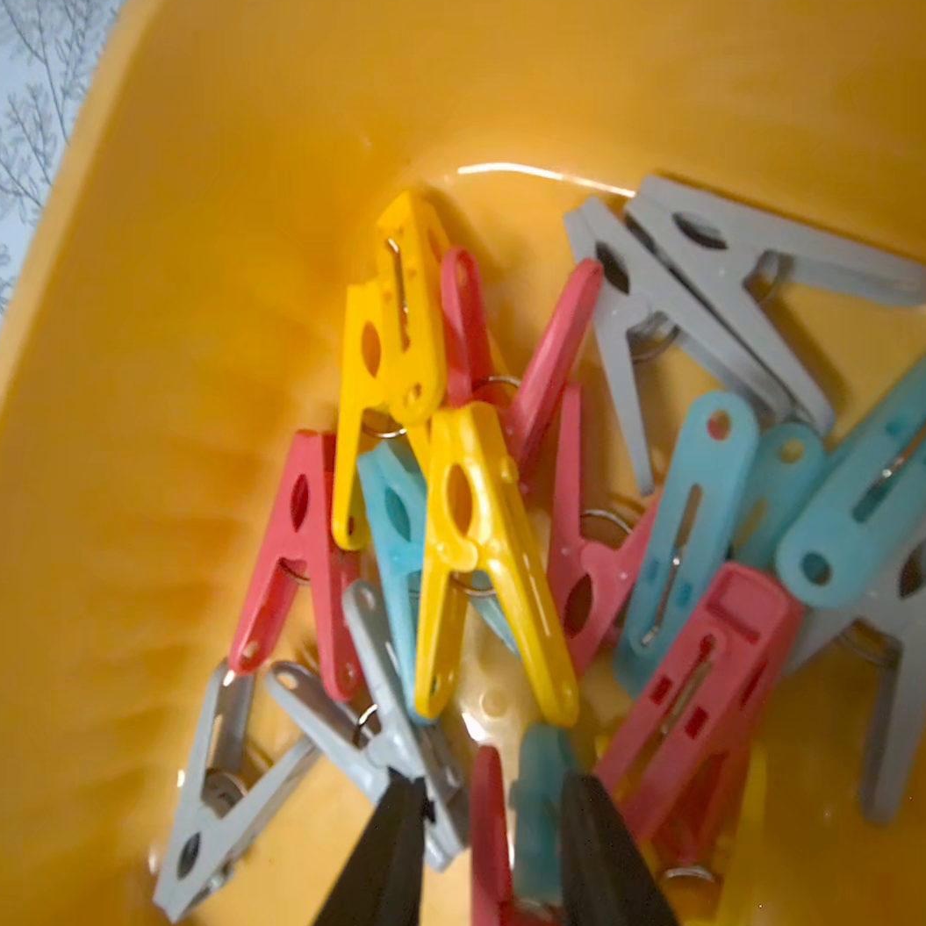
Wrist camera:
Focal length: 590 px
Euclidean distance to the grey clothespin at (222, 814) from fingertips: 8.0 cm
Euclidean distance to the yellow clothespin at (479, 535) from fingertips: 4.2 cm
Euclidean distance to the red clothespin at (298, 557) from fingertips: 6.6 cm
